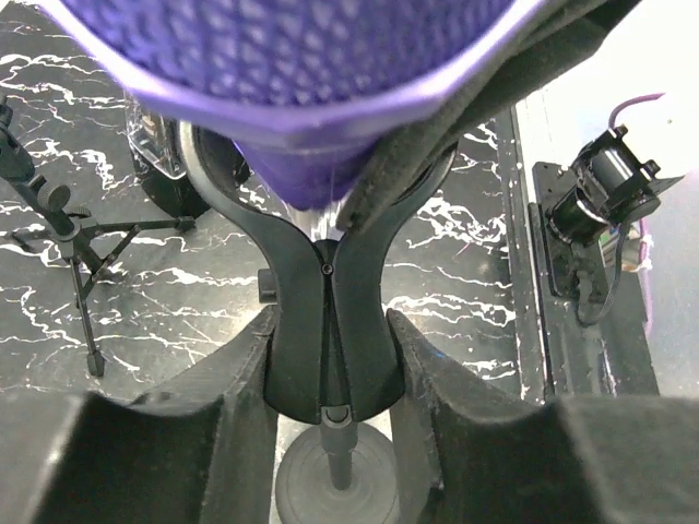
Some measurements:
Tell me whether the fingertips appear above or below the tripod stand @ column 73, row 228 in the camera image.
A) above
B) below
B) below
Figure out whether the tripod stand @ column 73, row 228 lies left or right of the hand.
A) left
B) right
A) left
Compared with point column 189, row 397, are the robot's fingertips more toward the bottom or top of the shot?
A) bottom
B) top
B) top
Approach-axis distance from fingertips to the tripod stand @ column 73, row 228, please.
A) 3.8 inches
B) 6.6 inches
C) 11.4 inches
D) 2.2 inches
B) 6.6 inches
